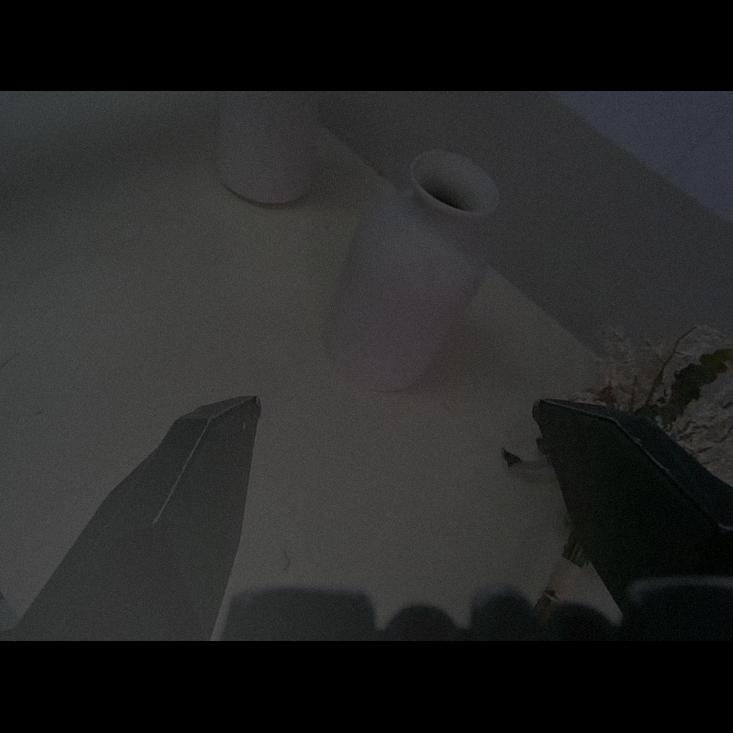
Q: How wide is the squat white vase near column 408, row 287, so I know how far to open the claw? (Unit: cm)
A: 7.4 centimetres
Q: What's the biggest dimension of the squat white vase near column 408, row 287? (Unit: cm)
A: 15.4 centimetres
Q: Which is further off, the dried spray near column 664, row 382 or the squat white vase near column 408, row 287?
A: The dried spray
